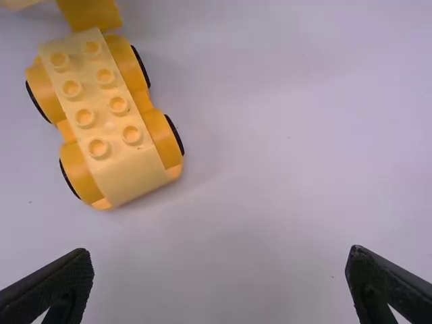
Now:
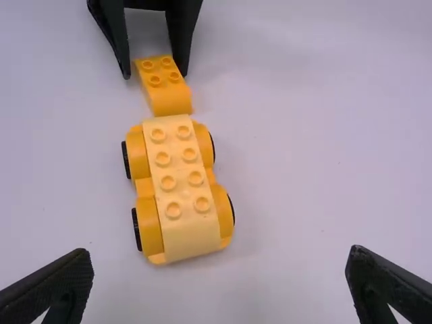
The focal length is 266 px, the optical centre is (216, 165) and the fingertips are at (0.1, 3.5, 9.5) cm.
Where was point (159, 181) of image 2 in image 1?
[74, 118]
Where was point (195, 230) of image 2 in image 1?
[131, 166]
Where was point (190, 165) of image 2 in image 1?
[109, 90]
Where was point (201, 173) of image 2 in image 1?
[124, 97]
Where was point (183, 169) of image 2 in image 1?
[101, 97]
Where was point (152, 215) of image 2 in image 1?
[80, 160]
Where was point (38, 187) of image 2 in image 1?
out of view
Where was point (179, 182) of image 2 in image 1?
[98, 114]
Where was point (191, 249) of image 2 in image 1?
[135, 187]
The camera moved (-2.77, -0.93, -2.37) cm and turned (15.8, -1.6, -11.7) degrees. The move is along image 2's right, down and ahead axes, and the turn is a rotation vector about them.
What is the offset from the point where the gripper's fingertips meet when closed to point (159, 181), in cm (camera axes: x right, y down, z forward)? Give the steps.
In image 1: (74, 118)
Lens distortion: small
With the camera's turn undone = (74, 118) rotated by (-15.8, 1.6, 11.7) degrees = (91, 165)
Disparity in x = 91 - 159 = -68 px
Pixels from centre = 91 - 216 = -125 px
Depth = (focal length * move right - pixels from centre * move ahead) / disparity = (266 * (-2.77) - (-125) * (-2.37)) / (-68) = (-736.82 - 296.25) / (-68) = -1033.07 / (-68) = 15.2 cm
Right of the camera = (x - centre x) * depth / focal length = (159 - 216) * 15.2 / 266 = -3.3 cm
Down from the camera = (y - centre y) * depth / focal length = (181 - 165) * 15.2 / 266 = 0.9 cm
From the fingertips = (right, down, depth) - fingertips = (-3.3, 0.9, 15.2) - (0.1, 3.5, 9.5) = (-3.4, -2.6, 5.7) cm
If I closed now, would that point be between the fingertips? no
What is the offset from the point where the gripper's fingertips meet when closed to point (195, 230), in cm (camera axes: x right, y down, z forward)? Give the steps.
In image 1: (131, 166)
Lens distortion: small
With the camera's turn undone = (131, 166) rotated by (-15.8, 1.6, 11.7) degrees = (131, 223)
Disparity in x = 131 - 195 = -64 px
Pixels from centre = 131 - 216 = -85 px
Depth = (focal length * move right - pixels from centre * move ahead) / disparity = (266 * (-2.77) - (-85) * (-2.37)) / (-64) = (-736.82 - 201.45) / (-64) = -938.27 / (-64) = 14.7 cm
Right of the camera = (x - centre x) * depth / focal length = (195 - 216) * 14.7 / 266 = -1.2 cm
Down from the camera = (y - centre y) * depth / focal length = (230 - 165) * 14.7 / 266 = 3.6 cm
From the fingertips = (right, down, depth) - fingertips = (-1.2, 3.6, 14.7) - (0.1, 3.5, 9.5) = (-1.3, 0.1, 5.2) cm
If I closed now, would that point be between the fingertips? no
